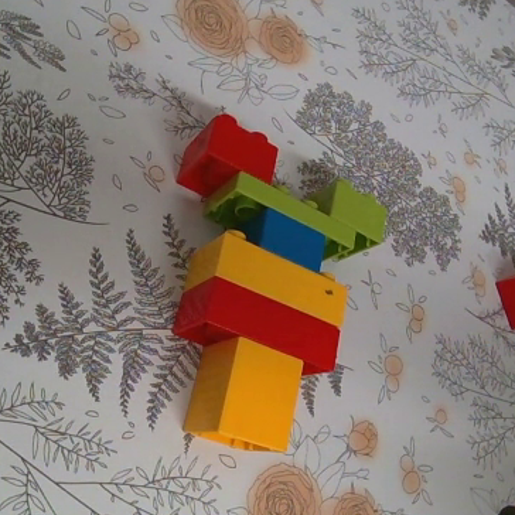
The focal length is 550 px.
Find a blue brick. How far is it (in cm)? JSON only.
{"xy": [269, 229], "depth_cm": 23.1}
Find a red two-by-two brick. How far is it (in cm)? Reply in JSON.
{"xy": [218, 310], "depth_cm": 21.2}
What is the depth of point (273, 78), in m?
0.286
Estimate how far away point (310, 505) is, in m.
0.255
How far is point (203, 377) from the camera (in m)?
0.230
